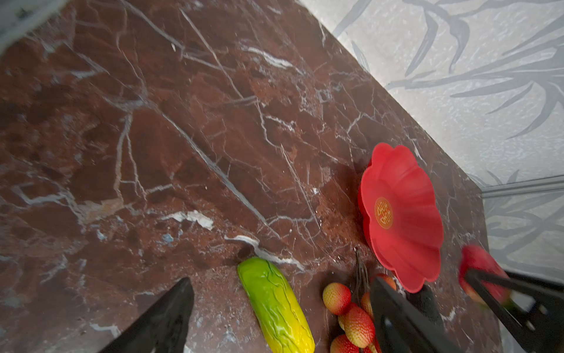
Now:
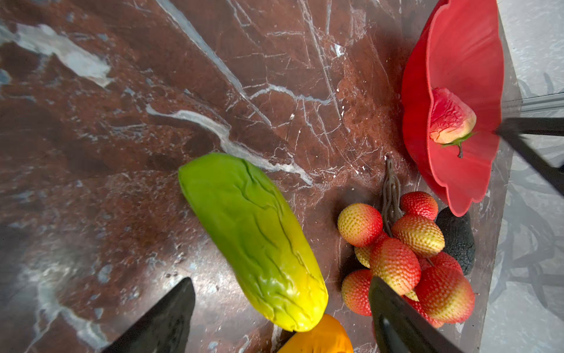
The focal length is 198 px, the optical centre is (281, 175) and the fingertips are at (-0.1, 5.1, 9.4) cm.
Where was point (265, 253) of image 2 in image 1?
[277, 309]
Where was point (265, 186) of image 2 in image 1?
[277, 274]
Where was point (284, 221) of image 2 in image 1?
[287, 293]
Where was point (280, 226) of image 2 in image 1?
[285, 295]
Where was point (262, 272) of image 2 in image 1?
[275, 320]
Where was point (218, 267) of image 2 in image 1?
[250, 323]
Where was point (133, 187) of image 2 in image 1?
[215, 275]
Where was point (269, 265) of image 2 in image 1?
[279, 317]
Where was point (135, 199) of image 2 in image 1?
[215, 281]
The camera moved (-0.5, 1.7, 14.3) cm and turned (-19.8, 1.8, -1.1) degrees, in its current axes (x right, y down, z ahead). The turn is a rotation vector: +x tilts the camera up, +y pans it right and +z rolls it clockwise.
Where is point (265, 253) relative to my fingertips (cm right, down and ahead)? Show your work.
In image 1: (277, 309)
Lens distortion: small, but non-square pixels can throw off triangulation
Depth ≈ 10.4 cm
Right of the camera ≈ -0.8 cm
Down from the camera ≈ 3.8 cm
Offset = (right, down, depth) - fingertips = (-0.8, 3.8, 10.4) - (-0.1, 5.1, 9.4) = (-0.7, -1.3, 1.0) cm
Between the fingers? maybe
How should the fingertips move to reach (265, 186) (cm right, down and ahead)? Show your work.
In image 1: (277, 274)
Lens distortion: small, but non-square pixels can throw off triangulation
Depth ≈ 11.0 cm
Right of the camera = (x - centre x) * depth / focal length = (265 - 281) * 11.0 / 198 = -0.9 cm
Down from the camera = (y - centre y) * depth / focal length = (186 - 175) * 11.0 / 198 = 0.6 cm
Offset = (right, down, depth) - fingertips = (-0.9, 0.6, 11.0) - (-0.1, 5.1, 9.4) = (-0.8, -4.5, 1.6) cm
Between the fingers? no
